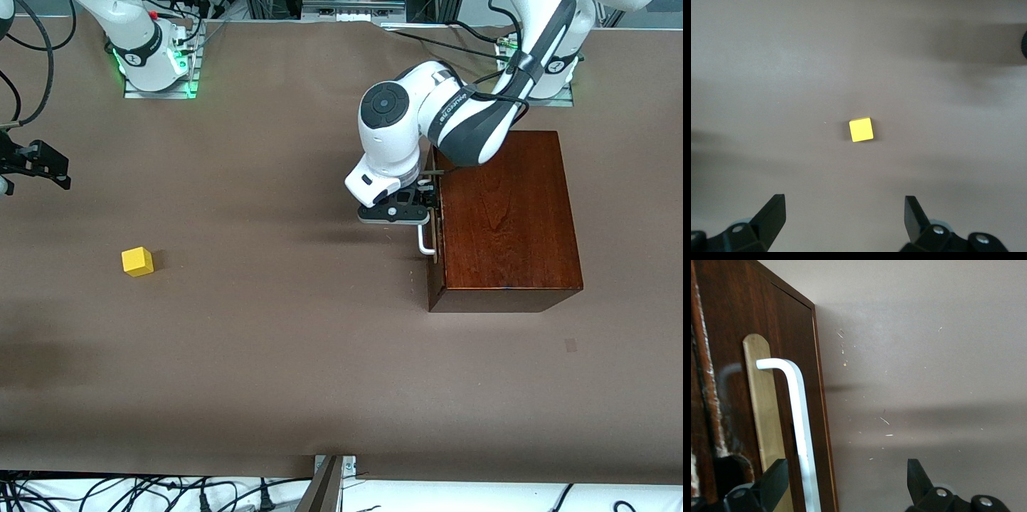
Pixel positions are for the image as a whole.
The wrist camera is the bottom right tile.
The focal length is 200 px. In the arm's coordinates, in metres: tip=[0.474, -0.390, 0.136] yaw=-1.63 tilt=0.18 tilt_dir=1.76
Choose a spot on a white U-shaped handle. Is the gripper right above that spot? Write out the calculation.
White U-shaped handle: at (798, 417)
Spot straight below the gripper: (871, 416)
Gap right in the image ≈ -0.034 m
Gap up in the image ≈ 0.042 m
Image right, in the arm's axes = (cos(yaw), sin(yaw)) = (cos(-1.63), sin(-1.63)) = (-0.059, -0.998)
Image up, in the arm's axes = (-sin(yaw), cos(yaw)) = (0.998, -0.059)
Move = gap right × image right + gap up × image up = -0.034 × (-0.059, -0.998) + 0.042 × (0.998, -0.059) = (0.044, 0.031) m
New position = tip + move = (0.474, -0.390) + (0.044, 0.031) = (0.518, -0.359) m
Length of the move = √(0.044² + 0.031²) = 0.054 m
Lined up (within 0.02 m)? 0.054 ≥ 0.02, so no
